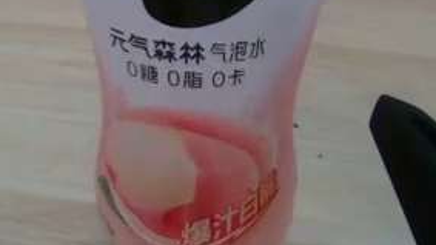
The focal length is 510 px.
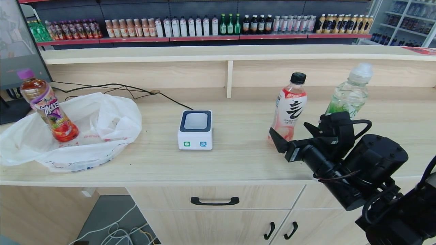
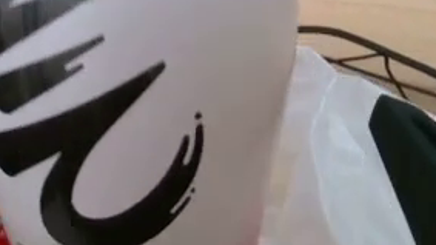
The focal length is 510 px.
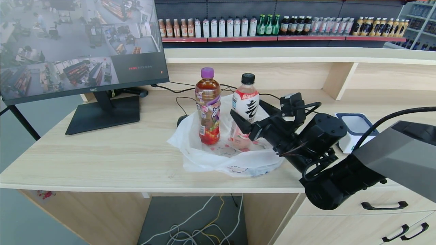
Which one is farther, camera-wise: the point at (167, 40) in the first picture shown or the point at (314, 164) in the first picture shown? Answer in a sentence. The point at (314, 164) in the first picture shown is more distant.
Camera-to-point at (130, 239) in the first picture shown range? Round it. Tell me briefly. About 15cm from the camera.
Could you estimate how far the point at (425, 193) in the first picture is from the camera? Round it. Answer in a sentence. Its depth is about 11cm.
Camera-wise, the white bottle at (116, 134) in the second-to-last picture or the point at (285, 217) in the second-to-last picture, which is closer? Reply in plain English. Going with the white bottle at (116, 134) in the second-to-last picture.
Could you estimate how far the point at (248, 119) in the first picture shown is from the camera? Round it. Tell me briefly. 12cm, roughly.
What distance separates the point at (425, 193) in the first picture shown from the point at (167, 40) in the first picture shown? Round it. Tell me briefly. 6cm or so.
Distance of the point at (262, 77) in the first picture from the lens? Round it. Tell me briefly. About 12cm.
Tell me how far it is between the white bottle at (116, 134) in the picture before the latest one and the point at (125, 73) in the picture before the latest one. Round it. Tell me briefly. ~1cm
